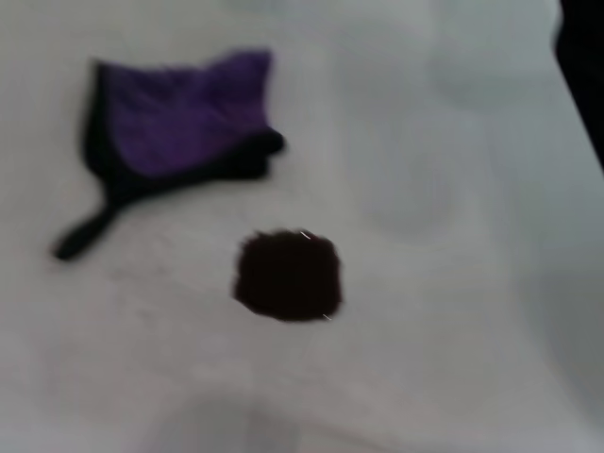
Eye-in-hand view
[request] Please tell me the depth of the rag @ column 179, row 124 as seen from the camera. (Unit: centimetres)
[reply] About 37.9 cm from the camera.
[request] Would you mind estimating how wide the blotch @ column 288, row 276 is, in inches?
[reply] It's about 2.5 in across.
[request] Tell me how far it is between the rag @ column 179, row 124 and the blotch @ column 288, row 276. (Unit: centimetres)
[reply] They're about 12.6 cm apart.
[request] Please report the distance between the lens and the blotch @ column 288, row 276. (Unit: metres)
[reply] Somewhere near 0.341 m.
